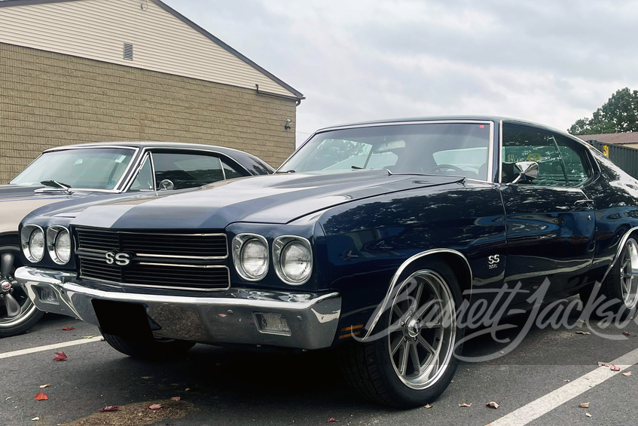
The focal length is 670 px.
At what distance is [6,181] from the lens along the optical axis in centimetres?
1800

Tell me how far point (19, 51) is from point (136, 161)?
1425 centimetres

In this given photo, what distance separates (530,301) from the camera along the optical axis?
4.30 meters

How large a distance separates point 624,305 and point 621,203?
0.88 metres

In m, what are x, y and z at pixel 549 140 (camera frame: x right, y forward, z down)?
(1.74, 5.03, -0.54)

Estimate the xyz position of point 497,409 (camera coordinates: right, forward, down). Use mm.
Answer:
(910, 3408, 998)

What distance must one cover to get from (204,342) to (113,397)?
2.91 ft

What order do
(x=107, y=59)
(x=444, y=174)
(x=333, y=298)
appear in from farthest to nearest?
(x=107, y=59), (x=444, y=174), (x=333, y=298)

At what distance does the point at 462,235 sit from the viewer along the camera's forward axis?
3588 millimetres

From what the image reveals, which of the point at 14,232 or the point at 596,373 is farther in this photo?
the point at 14,232

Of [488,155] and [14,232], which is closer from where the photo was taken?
[488,155]

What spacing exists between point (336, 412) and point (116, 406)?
3.77ft

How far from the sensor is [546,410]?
338 cm

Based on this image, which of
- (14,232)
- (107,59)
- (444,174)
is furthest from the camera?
(107,59)

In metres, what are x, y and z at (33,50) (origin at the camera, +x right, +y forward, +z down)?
(-7.73, 18.58, -4.39)

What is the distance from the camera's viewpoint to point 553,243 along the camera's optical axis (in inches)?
173

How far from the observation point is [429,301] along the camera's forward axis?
3571 millimetres

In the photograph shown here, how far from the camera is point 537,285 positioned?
4.28 m

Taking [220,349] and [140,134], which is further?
[140,134]

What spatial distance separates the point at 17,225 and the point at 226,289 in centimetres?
305

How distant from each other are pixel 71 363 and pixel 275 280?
2.19 metres

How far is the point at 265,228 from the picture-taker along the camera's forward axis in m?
2.96

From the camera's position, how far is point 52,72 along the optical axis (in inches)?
748
